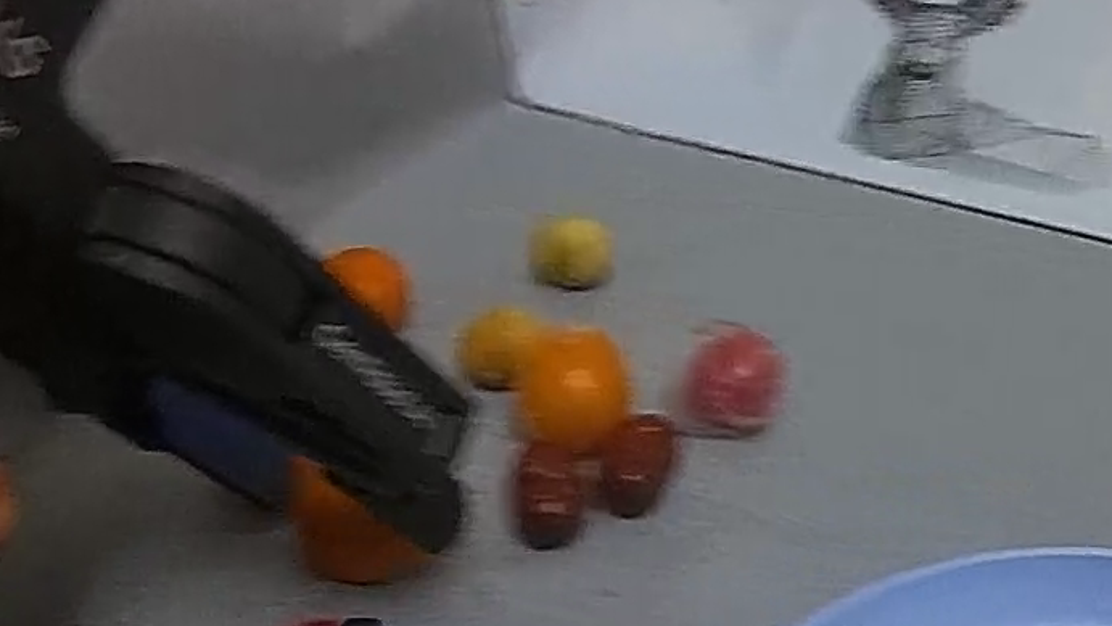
* **the red fruit @ (733, 377) span across:** 0.03 m.
* **camera-to-red fruit @ (733, 377) distance:** 0.35 m.
